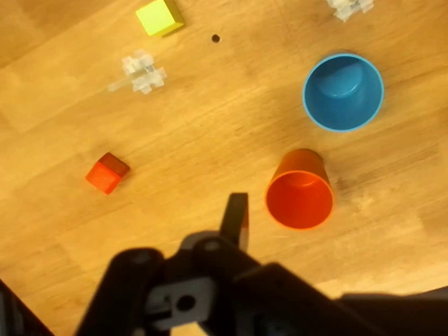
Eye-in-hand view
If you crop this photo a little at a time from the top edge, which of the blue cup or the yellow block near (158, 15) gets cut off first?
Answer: the yellow block
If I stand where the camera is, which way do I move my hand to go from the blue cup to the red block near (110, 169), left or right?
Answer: left
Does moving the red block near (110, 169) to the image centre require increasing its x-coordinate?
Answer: yes
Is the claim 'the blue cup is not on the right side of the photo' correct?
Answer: no
